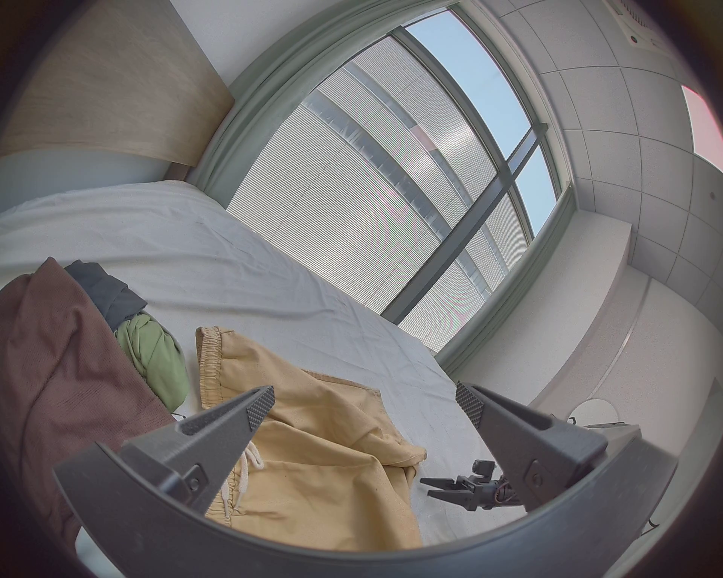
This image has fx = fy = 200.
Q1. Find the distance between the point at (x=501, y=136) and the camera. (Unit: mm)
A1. approx. 1177 mm

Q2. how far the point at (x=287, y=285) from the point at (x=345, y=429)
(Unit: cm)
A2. approx. 53.9 cm

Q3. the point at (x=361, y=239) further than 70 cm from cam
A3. yes

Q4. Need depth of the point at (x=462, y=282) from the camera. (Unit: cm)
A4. approx. 157.7 cm

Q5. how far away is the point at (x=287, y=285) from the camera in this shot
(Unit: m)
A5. approx. 0.688 m

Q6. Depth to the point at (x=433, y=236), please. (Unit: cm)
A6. approx. 141.0 cm

